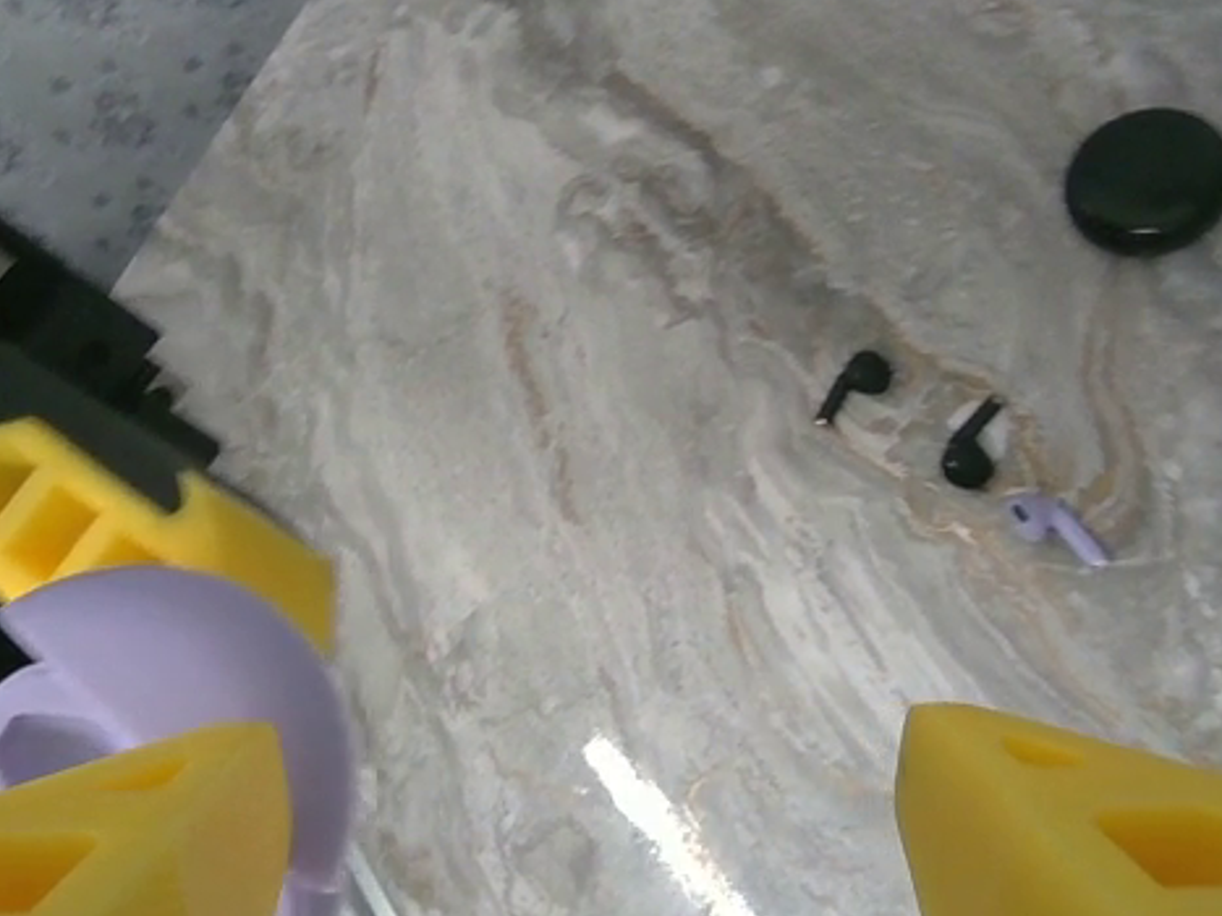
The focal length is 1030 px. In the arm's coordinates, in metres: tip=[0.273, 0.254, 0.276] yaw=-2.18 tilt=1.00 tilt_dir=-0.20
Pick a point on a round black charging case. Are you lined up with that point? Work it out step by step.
Round black charging case: pixel (1147, 181)
Spot straight below the gripper: (1076, 809)
Gap right in the image ~ 0.063 m
Gap up in the image ~ 0.178 m
Image right, in the arm's axes = (cos(yaw), sin(yaw)) = (cos(-2.18), sin(-2.18)) = (-0.572, -0.820)
Image up, in the arm's axes = (-sin(yaw), cos(yaw)) = (0.820, -0.572)
Move = gap right * image right + gap up * image up = 0.063 * (-0.572, -0.820) + 0.178 * (0.820, -0.572) = (0.110, -0.153) m
New position = tip + move = (0.273, 0.254) + (0.110, -0.153) = (0.383, 0.101) m
Length of the move = sqrt(0.110**2 + (-0.153)**2) = 0.188 m
Lined up (within 0.02 m)? 0.188 >= 0.02, so no
